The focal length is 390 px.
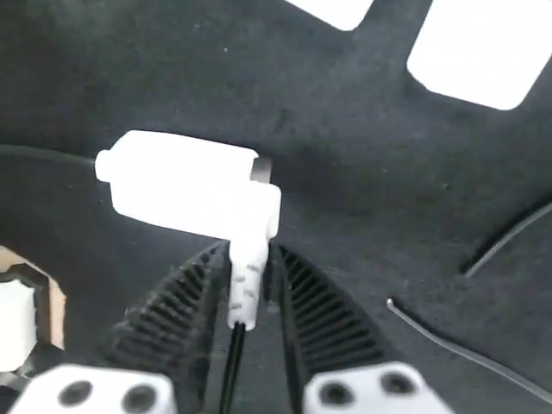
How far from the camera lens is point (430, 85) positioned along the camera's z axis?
0.365 feet

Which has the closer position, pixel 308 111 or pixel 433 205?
pixel 308 111

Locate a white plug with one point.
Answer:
(252, 216)

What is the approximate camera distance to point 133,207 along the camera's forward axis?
142 mm

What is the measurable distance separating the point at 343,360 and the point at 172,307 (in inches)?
1.69

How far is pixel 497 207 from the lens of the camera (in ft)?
0.51

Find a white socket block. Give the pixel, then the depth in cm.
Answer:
(177, 185), 13.3 cm

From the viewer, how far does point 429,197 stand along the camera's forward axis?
0.15 metres

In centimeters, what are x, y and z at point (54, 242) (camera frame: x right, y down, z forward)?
(-9.8, 1.9, 17.9)

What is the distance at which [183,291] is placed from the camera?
4.03 inches

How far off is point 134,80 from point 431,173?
0.11 m

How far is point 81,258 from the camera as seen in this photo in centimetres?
18.4

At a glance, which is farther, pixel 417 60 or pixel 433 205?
pixel 433 205

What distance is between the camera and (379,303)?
0.625ft

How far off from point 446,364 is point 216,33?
205 millimetres

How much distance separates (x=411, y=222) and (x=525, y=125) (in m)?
0.05

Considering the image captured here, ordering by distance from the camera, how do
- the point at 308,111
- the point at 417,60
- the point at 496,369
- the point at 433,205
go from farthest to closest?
the point at 496,369 > the point at 433,205 > the point at 308,111 > the point at 417,60

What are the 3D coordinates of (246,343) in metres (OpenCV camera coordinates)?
(-0.014, 0.079, 0.217)

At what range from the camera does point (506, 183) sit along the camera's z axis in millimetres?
147
